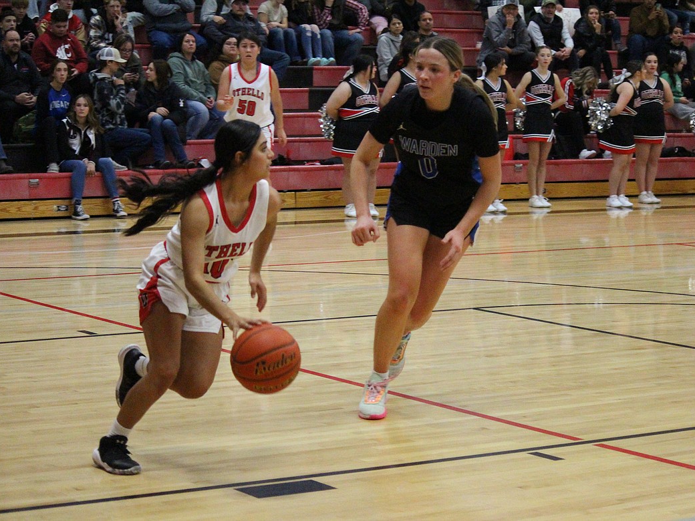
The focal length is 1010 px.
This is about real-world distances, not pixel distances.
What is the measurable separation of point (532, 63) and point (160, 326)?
1283 centimetres

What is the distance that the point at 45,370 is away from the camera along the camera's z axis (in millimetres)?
4613

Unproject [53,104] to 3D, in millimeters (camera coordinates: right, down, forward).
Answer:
(-3348, -1775, 11463)

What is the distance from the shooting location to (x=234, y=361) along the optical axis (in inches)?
126

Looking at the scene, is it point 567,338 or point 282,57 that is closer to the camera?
point 567,338

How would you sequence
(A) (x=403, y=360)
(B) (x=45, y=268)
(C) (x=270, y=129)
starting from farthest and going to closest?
1. (C) (x=270, y=129)
2. (B) (x=45, y=268)
3. (A) (x=403, y=360)

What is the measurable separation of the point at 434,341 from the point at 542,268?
2.81m

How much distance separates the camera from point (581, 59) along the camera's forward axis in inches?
626

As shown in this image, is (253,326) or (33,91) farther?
(33,91)

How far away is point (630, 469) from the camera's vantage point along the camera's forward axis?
3185 millimetres

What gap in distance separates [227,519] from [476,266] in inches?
218

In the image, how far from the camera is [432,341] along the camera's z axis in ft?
17.4

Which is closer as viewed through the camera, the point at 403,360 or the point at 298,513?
the point at 298,513

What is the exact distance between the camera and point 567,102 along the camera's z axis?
48.0 feet

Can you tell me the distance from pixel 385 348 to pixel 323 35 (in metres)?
11.3

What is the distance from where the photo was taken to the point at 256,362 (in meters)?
3.16

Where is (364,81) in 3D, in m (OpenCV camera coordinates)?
(0.19, -2.04, 11.44)

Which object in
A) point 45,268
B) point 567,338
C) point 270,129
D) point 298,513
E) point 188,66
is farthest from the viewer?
point 188,66

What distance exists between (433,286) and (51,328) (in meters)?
2.49

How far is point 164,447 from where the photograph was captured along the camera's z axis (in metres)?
3.47

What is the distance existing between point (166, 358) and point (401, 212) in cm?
123

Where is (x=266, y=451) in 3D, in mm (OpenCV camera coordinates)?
(-278, 655, 3443)

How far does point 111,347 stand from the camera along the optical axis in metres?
5.07
